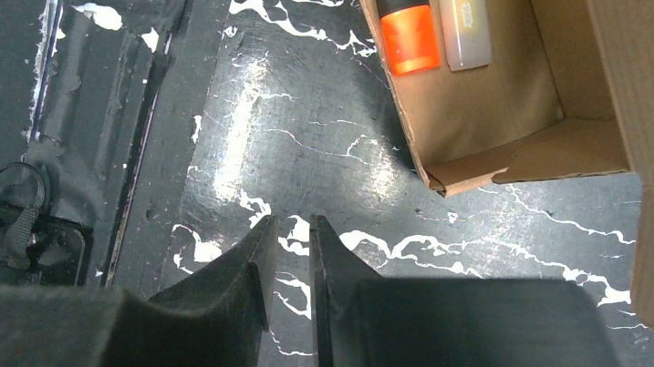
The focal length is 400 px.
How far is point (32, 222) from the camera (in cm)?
24.9
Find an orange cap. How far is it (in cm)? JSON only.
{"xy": [409, 31], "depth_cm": 20.9}
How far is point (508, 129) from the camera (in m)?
0.229
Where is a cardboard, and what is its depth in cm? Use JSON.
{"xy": [577, 107], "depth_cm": 20.9}
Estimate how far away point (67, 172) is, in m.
0.248
